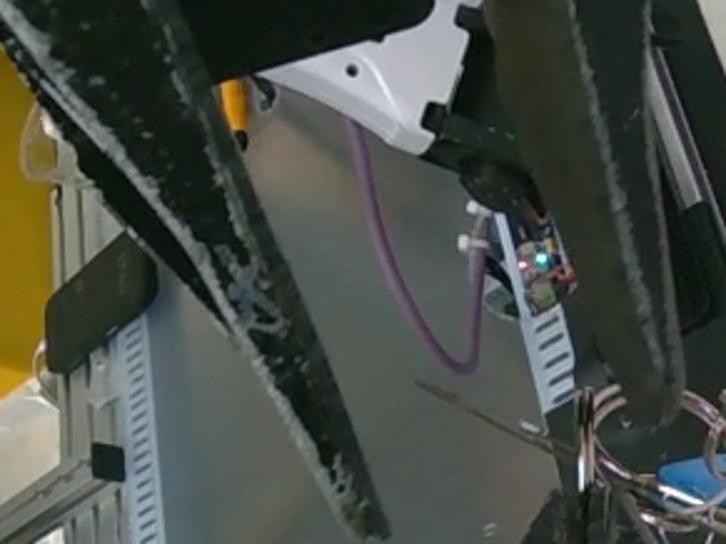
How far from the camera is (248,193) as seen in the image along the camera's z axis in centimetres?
12.9

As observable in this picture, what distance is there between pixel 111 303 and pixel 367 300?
0.283 meters

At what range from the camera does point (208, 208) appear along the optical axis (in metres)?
0.127

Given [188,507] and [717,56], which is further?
[188,507]

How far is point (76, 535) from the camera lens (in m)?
0.876

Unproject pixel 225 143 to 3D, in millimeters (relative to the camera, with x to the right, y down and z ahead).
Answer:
(-14, -14, 127)

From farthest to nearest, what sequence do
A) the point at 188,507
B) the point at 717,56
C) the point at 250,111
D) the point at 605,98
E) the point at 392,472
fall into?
the point at 250,111 > the point at 188,507 > the point at 392,472 > the point at 717,56 > the point at 605,98

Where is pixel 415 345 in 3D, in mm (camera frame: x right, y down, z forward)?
(34, 45, 667)

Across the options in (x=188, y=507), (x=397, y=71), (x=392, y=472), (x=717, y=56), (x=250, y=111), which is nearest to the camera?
(x=397, y=71)

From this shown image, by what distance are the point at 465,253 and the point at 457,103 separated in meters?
0.160

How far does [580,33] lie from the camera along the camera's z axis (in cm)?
12.5

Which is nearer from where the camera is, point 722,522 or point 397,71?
point 722,522

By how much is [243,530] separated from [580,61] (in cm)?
65.2

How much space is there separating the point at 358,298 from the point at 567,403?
19.3 centimetres

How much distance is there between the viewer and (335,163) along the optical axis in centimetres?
77.8

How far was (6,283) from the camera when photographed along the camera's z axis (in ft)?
8.406

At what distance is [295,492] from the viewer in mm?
710

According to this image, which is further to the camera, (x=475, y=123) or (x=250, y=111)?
(x=250, y=111)

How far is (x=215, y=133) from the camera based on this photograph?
12.7 cm

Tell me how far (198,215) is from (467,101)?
402mm

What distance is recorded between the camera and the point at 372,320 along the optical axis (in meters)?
0.704

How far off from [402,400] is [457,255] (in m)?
0.094

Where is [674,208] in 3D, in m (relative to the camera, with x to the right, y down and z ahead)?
(0.166, -0.035, 0.561)
